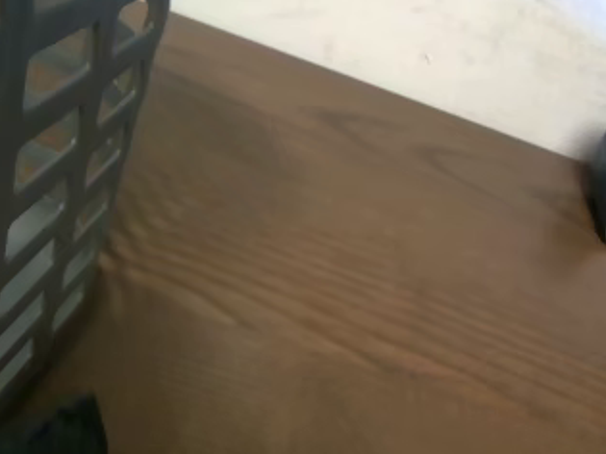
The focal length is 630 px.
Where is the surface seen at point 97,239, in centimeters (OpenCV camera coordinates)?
(-7.4, 0.4, 24.3)

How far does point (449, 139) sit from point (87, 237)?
38.5cm

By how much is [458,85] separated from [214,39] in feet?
0.750

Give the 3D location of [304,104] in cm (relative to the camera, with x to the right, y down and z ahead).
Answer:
(0.3, -10.2, 52.4)

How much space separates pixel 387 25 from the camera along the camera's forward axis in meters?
0.561

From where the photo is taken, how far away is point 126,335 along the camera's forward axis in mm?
301

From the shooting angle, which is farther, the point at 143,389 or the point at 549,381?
the point at 549,381

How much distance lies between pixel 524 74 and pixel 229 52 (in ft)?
0.881

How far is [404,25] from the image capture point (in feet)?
1.827

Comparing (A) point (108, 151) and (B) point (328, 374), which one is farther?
(B) point (328, 374)

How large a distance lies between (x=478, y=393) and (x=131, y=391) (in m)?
0.171

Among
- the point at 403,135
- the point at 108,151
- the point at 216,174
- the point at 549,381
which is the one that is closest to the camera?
the point at 108,151

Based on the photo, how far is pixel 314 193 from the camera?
42.8 cm

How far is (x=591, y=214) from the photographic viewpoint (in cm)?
51.3

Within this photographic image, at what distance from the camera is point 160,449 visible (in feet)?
0.861

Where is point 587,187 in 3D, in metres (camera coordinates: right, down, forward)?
(0.265, -0.037, 0.550)

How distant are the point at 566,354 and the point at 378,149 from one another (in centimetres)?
21.9

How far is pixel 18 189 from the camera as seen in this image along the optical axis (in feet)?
0.521

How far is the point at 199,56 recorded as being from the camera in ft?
1.777

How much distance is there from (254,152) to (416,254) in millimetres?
135

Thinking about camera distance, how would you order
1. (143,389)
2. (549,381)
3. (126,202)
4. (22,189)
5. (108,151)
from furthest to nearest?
(126,202) > (549,381) > (143,389) > (108,151) > (22,189)

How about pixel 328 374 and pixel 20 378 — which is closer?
pixel 20 378

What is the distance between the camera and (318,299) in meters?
0.350
